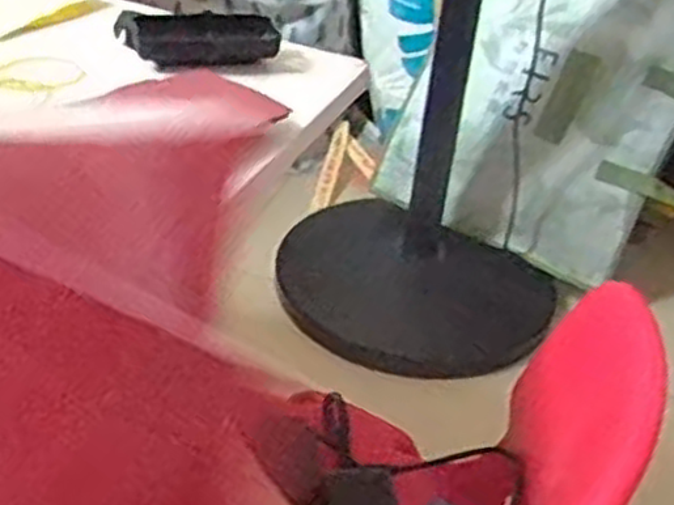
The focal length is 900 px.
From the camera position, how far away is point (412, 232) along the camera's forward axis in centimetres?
135.6

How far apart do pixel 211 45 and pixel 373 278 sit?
672 millimetres

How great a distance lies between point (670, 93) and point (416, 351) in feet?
1.740

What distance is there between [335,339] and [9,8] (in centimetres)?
67.3

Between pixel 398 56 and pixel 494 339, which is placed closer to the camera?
pixel 494 339

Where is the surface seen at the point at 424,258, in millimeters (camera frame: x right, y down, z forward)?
(128, 9, 1311)

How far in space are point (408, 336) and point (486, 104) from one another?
36.9cm

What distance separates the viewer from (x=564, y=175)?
4.377 feet

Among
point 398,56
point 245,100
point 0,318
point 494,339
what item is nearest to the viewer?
point 0,318

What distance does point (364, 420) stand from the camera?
0.786 meters

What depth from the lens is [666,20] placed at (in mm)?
1266

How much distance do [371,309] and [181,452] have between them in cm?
103.6

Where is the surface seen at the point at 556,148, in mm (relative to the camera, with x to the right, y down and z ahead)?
(326, -154, 1330)

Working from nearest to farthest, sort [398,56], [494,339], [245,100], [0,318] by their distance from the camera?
[0,318], [245,100], [494,339], [398,56]

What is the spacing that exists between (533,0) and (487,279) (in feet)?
1.377

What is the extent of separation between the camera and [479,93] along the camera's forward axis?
1.364 meters

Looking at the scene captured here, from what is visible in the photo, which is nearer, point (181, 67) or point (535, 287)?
point (181, 67)

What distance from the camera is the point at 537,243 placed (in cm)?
135.8

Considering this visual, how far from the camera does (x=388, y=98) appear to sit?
159.6 centimetres

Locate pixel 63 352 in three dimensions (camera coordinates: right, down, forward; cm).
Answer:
(-7.3, 2.7, 24.0)

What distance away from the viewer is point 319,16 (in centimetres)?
152.4

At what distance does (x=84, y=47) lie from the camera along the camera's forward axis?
2.200 ft

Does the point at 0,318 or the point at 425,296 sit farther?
the point at 425,296
